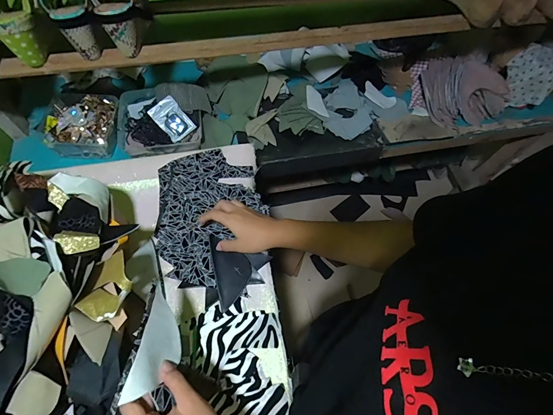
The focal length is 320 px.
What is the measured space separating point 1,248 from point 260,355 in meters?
0.385

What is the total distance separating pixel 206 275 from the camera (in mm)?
549

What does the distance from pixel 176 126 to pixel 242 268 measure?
40.9cm

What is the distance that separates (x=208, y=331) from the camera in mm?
509

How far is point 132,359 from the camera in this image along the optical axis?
13.21 inches

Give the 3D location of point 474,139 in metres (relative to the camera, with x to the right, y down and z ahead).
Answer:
(0.576, -0.199, 0.930)

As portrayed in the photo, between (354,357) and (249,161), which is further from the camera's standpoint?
(249,161)

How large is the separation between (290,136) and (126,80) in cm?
50.6

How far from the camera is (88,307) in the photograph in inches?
15.35

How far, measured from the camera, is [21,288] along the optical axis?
387mm

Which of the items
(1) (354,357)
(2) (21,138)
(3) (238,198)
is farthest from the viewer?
(2) (21,138)

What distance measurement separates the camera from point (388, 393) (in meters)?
0.197

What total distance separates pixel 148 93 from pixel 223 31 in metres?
0.307

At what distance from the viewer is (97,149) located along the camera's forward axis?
764 millimetres

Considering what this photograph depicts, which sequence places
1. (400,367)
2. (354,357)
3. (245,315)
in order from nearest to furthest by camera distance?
(400,367) → (354,357) → (245,315)

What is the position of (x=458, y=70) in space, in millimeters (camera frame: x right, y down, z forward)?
(519, -390, 907)

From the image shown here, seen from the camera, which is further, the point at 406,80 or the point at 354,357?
the point at 406,80

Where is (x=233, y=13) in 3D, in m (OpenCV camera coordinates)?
(-0.121, -0.540, 0.889)

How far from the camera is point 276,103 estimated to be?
888mm

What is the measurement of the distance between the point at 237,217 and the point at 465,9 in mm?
686

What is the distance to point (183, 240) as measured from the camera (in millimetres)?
570

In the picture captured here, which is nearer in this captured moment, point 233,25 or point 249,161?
point 249,161

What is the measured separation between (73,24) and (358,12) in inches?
26.53
